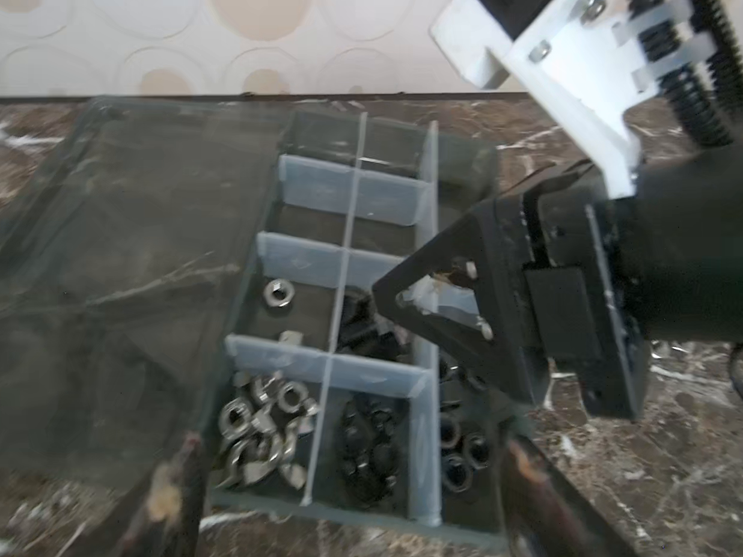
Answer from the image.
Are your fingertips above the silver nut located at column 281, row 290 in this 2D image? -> no
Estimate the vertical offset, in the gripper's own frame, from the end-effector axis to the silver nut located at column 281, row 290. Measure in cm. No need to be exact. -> down 10 cm
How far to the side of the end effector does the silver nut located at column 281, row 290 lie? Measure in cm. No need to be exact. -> left 6 cm
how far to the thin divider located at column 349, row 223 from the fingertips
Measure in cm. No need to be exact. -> 21 cm
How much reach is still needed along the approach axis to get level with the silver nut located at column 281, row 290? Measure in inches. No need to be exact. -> 8 in
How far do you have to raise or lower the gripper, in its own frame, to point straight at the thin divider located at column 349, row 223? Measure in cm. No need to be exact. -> down 5 cm
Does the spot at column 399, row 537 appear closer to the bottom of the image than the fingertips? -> yes
